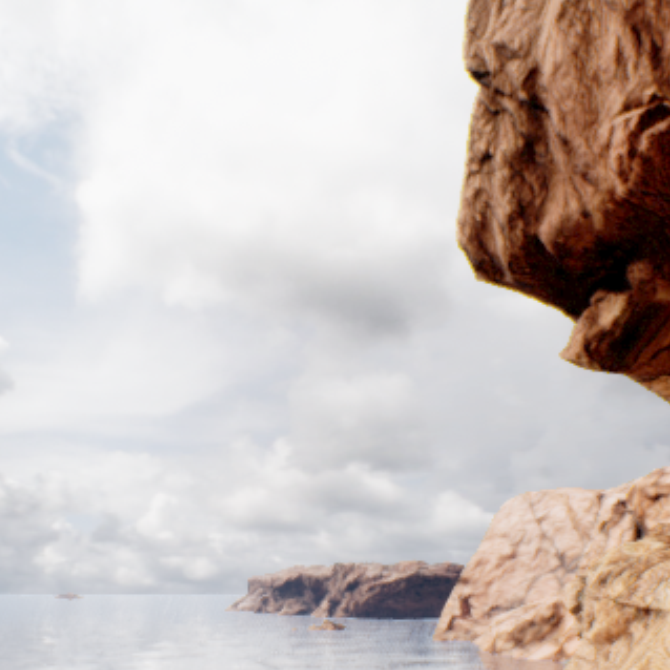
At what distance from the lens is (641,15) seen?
61.9 feet

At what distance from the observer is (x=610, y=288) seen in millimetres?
23849

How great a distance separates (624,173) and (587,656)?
70184 millimetres

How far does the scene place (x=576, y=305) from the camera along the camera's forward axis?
27.6 m

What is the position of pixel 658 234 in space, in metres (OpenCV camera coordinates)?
(8.58, -2.42, 21.20)

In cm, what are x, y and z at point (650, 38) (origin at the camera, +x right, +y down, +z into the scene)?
(696, -652, 1866)

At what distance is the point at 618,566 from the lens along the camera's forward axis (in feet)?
265

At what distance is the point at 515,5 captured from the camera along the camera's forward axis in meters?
25.7

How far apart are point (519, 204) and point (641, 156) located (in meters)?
6.58

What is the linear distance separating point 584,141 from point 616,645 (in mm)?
68635

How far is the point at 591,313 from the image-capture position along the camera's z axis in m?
24.8

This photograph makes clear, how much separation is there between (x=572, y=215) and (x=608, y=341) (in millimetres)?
4279

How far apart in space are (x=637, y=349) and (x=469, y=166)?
980cm

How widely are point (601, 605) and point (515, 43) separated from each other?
226 feet

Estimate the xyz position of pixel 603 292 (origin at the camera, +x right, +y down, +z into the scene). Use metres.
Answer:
(8.32, -0.99, 24.14)

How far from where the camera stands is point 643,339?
23142 mm

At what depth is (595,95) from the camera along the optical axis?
20.7 m

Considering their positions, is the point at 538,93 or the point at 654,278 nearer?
the point at 654,278

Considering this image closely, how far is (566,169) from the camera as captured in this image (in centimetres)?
2313
